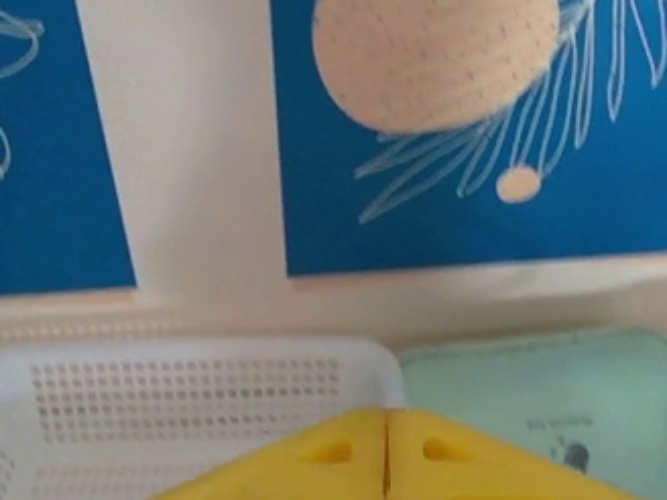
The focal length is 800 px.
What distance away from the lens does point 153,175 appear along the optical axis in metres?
0.60

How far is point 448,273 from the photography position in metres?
0.69

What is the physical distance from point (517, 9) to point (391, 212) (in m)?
0.19

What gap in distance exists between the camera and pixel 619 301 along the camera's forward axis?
2.415 feet

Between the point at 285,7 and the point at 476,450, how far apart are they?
1.546 feet

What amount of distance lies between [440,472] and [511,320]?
68.2 cm

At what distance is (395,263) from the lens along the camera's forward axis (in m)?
0.68

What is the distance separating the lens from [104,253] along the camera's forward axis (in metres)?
0.65

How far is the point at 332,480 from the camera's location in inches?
3.01

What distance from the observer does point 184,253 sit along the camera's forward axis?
0.66 m

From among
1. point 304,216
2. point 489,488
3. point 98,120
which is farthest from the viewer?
point 304,216

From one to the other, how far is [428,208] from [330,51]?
165 mm

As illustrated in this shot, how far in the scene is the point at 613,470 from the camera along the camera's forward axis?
1.948 ft

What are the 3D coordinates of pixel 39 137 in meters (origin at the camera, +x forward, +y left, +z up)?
(0.572, 0.208, 0.081)

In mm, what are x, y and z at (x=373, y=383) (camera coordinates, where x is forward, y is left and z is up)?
(648, -32, -103)

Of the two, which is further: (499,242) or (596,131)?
(499,242)

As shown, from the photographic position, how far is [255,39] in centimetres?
53.0

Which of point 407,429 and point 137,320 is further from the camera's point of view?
point 137,320

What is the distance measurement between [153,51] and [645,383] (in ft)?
1.49

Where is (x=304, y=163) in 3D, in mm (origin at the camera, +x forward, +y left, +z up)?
(604, 22, 66)

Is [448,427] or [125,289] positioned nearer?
[448,427]

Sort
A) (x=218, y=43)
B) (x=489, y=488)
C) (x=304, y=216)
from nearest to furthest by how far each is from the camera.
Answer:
1. (x=489, y=488)
2. (x=218, y=43)
3. (x=304, y=216)

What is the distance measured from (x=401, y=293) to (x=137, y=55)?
1.012 ft
